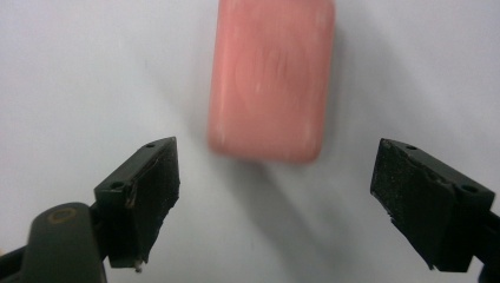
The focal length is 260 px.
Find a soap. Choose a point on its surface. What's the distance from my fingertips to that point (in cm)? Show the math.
Where the fingertips would meet: at (269, 156), depth ~ 11.2 cm
Soap: at (271, 80), depth ~ 10.9 cm
Ahead = object depth - fingertip depth = 10.9 - 11.2 = -0.3 cm
Right of the fingertips ~ 0.1 cm
Down from the fingertips ~ -3.2 cm
Total distance = sqrt(ahead**2 + right**2 + down**2) = sqrt((-0.3)**2 + 0.1**2 + (-3.2)**2) = 3.2 cm
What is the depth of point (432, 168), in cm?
7.2
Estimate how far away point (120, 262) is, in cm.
6.6
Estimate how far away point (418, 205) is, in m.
0.075
